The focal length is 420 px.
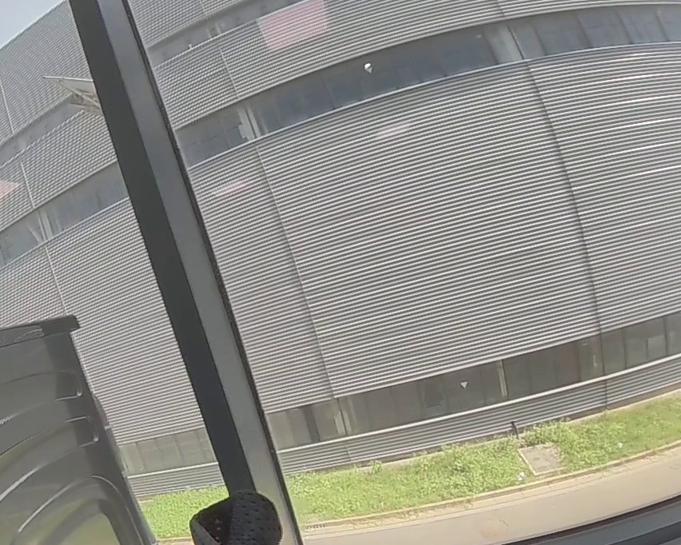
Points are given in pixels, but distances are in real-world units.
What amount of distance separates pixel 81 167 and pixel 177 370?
517mm

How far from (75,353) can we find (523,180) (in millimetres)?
873

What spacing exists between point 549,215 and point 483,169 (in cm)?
15.3

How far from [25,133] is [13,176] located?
0.112m

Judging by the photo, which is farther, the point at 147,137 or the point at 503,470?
the point at 503,470

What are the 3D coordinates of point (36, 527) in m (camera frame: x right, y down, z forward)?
(-0.375, 0.313, 0.359)

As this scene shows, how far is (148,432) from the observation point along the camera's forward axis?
841 mm

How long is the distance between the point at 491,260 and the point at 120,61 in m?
0.800

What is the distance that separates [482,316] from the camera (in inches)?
32.33

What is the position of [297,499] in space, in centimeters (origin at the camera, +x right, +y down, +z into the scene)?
(-7.9, 51.7, 86.6)

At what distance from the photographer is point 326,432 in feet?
2.796

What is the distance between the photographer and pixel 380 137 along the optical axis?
0.816m

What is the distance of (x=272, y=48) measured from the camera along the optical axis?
0.803 m

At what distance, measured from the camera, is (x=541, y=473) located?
834 millimetres

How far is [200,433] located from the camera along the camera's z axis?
0.834 meters

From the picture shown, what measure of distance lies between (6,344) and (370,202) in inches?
26.12

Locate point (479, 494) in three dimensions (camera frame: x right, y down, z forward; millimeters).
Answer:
(330, 463, 841)

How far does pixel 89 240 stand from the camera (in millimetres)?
835

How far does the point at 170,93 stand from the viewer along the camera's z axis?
813 mm

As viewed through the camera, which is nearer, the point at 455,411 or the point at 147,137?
the point at 147,137
